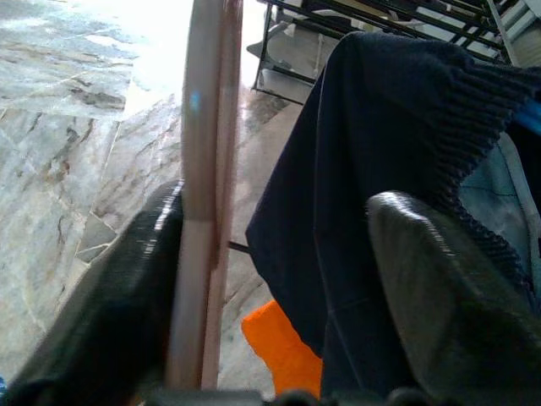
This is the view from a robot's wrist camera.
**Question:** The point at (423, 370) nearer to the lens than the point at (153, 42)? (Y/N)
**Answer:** Y

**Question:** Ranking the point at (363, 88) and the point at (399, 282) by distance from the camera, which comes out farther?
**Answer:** The point at (363, 88)

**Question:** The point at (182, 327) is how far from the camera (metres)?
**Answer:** Approximately 0.062 metres

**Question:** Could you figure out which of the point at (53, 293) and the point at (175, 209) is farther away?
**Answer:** The point at (53, 293)

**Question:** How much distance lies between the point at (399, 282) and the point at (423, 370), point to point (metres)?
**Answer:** Approximately 0.018 metres

